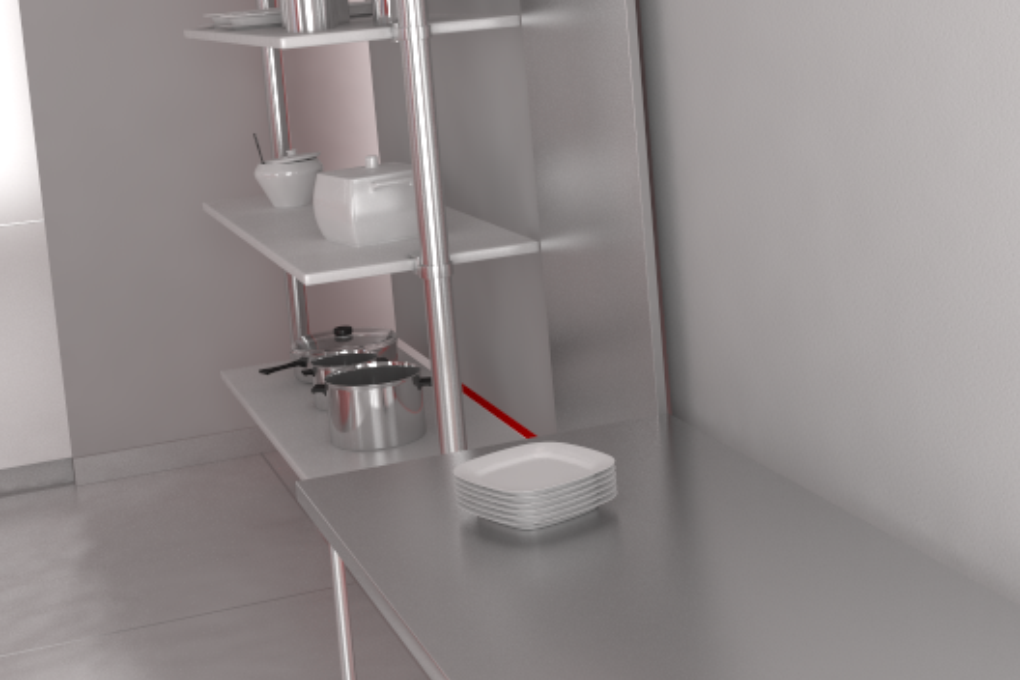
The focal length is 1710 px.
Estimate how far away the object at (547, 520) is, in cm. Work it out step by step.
Opposite edges: (459, 509), (617, 497)
Actual size ≈ 25.2 cm
Apparent size = √((617 - 459)² + (509 - 497)²) = 158 px
Depth = focal length × actual size / apparent size = 1710 × 25.2 / 158 = 272.7 cm
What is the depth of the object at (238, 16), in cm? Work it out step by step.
Opposite edges: (207, 21), (280, 16)
Actual size ≈ 20.8 cm
Apparent size = √((280 - 207)² + (21 - 16)²) = 73 px
Depth = focal length × actual size / apparent size = 1710 × 20.8 / 73 = 487.2 cm
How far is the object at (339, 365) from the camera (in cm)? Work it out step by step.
Opposite edges: (314, 401), (393, 348)
Actual size ≈ 25.4 cm
Apparent size = √((393 - 314)² + (401 - 348)²) = 95 px
Depth = focal length × actual size / apparent size = 1710 × 25.4 / 95 = 457.2 cm
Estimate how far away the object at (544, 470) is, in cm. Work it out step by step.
Opposite edges: (457, 478), (610, 455)
Actual size ≈ 24.5 cm
Apparent size = √((610 - 457)² + (478 - 455)²) = 155 px
Depth = focal length × actual size / apparent size = 1710 × 24.5 / 155 = 270.3 cm
